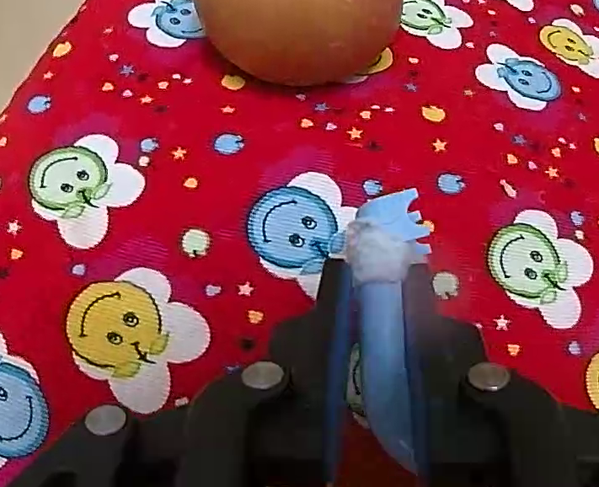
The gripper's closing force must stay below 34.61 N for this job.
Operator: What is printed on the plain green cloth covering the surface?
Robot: The cloth isn't plain green; it is red and printed with smiley-faced flowers, stars and dots.
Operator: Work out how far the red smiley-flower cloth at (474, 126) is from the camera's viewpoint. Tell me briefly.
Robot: Depth: 17.7 cm.
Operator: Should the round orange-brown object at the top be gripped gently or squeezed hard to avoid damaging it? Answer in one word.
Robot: Gently
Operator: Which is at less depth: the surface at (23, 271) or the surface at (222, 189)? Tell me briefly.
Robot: It's the surface at (23, 271).
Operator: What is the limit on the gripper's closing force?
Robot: Below 34.61 N
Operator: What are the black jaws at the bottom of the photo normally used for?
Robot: They are used for grasping and holding objects.
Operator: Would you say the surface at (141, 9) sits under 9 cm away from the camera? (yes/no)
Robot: no
